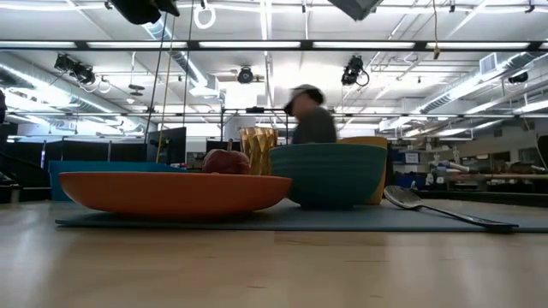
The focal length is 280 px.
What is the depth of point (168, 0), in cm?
37.4
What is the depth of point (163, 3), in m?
0.384
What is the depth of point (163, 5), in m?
0.388
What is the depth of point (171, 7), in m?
0.386
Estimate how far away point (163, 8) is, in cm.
39.6
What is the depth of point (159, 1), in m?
0.379
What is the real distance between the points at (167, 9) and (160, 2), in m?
0.018
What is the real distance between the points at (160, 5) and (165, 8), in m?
0.008
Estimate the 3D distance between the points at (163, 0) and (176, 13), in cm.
2.9
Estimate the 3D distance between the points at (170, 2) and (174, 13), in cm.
2.1
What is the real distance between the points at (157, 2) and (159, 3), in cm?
0.3
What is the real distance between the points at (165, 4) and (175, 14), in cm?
2.0
